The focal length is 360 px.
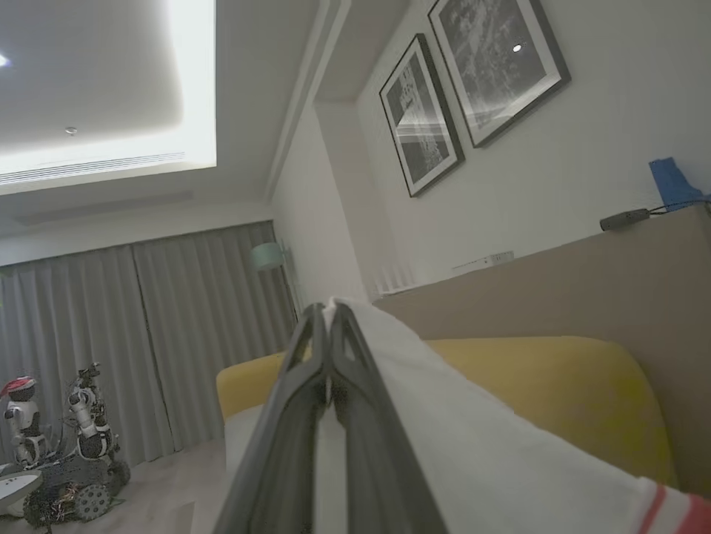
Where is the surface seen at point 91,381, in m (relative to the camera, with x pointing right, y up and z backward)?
(-1.842, -0.799, -2.320)

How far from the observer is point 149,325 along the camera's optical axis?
10.727 ft

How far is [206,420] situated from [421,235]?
2.71 meters

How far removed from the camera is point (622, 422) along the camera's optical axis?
28.72 inches

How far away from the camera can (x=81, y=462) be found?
2174mm

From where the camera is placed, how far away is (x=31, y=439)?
2.47 m

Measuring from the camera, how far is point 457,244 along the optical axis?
5.662 ft

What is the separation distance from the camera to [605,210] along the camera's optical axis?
1109 millimetres

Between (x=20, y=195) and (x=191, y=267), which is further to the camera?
(x=191, y=267)

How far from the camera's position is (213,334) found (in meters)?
3.46

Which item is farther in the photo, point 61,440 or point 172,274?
point 172,274

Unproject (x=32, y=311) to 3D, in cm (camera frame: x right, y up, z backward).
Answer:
(-290.2, -39.1, -295.0)

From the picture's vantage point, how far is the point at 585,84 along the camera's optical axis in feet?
3.60

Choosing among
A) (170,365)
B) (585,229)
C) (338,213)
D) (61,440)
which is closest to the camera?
(585,229)

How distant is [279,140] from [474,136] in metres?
1.91

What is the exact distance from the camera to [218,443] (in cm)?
307.6

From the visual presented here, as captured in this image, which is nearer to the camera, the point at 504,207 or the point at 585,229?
the point at 585,229

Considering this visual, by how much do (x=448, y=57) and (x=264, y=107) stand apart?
1.46 meters

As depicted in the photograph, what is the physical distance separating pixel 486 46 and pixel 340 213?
1112 mm

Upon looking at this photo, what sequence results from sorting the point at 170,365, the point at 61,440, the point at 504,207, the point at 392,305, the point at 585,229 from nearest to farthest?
the point at 585,229 < the point at 504,207 < the point at 392,305 < the point at 61,440 < the point at 170,365

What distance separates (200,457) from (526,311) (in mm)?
2802

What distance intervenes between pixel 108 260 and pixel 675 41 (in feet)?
12.98

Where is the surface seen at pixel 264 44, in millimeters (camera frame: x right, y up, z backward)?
(-511, 1246, -2021)
